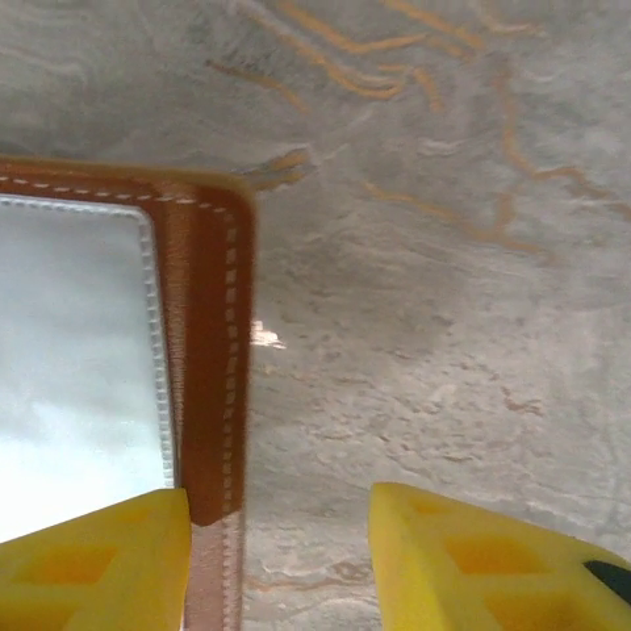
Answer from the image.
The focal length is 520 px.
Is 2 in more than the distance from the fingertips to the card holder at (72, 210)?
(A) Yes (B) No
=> B
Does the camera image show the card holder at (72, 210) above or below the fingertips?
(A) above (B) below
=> A
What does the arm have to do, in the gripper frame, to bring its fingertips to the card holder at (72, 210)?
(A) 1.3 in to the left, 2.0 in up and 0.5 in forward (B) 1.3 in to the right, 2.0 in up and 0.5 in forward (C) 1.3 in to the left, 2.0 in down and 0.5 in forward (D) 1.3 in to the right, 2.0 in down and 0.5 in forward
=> A
